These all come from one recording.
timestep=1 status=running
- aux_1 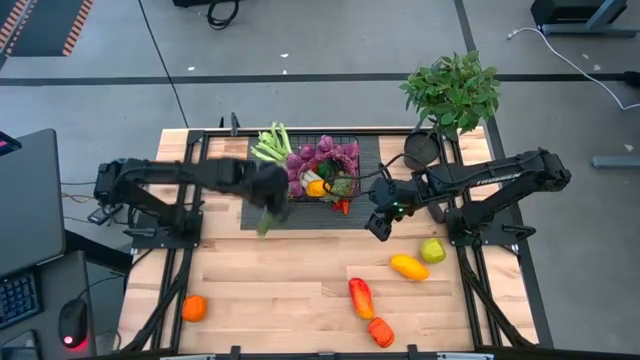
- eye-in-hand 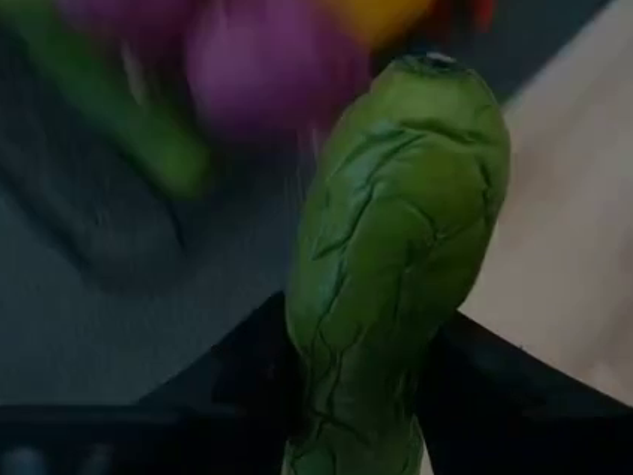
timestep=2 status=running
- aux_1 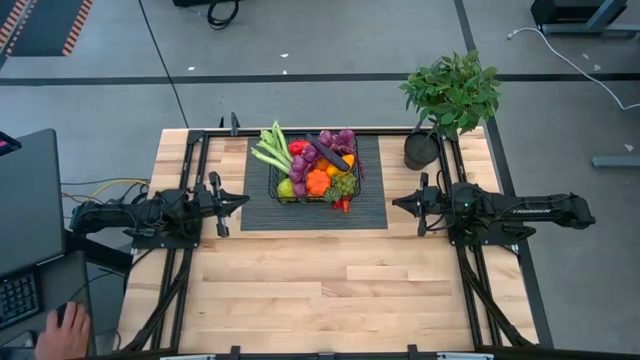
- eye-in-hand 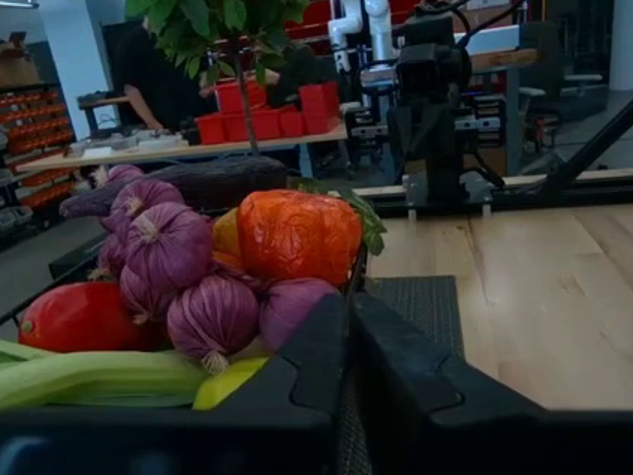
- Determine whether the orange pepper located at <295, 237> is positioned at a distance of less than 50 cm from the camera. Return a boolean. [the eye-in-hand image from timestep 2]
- True
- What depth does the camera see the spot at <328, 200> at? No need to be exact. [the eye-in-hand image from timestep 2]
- 31 cm.
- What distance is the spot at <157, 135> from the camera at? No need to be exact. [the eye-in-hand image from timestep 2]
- 280 cm.
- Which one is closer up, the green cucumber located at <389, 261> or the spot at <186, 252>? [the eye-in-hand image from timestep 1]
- The green cucumber located at <389, 261>.
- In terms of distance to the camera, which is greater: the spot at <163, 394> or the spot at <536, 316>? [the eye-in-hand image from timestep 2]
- The spot at <536, 316>.
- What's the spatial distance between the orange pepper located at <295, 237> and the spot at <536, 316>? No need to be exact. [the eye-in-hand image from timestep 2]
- 27 cm.
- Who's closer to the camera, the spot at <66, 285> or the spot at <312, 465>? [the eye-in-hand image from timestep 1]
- The spot at <312, 465>.
